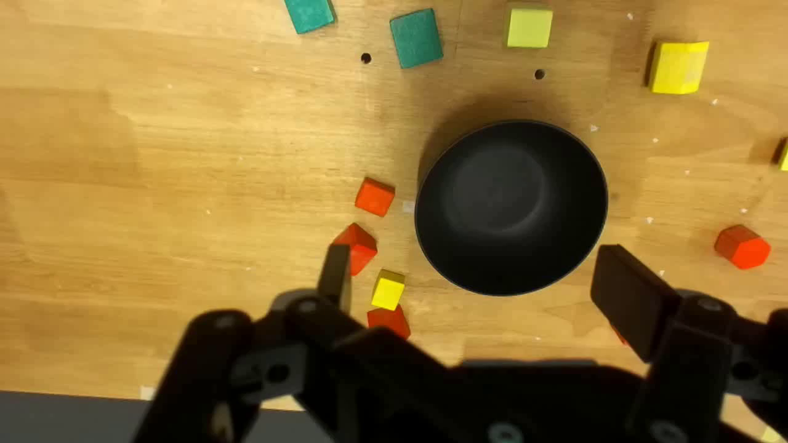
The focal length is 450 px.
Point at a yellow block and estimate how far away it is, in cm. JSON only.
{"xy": [679, 57], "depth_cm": 37.7}
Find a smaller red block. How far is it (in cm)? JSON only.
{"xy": [376, 192], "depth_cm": 44.8}
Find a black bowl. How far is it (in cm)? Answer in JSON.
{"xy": [513, 192], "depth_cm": 45.9}
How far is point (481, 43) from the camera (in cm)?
40.5
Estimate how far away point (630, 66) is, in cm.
41.1
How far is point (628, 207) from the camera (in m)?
0.468
